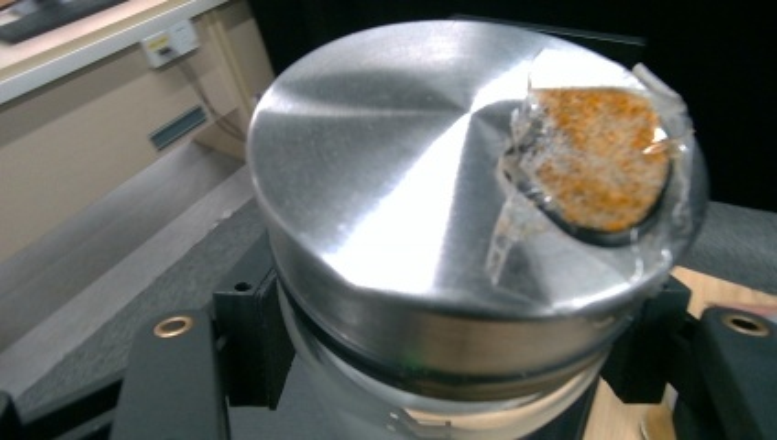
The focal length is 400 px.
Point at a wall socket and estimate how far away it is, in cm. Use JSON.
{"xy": [173, 39], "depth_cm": 133.7}
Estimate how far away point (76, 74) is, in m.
1.16
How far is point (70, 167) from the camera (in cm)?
122.4
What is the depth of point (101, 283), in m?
1.40
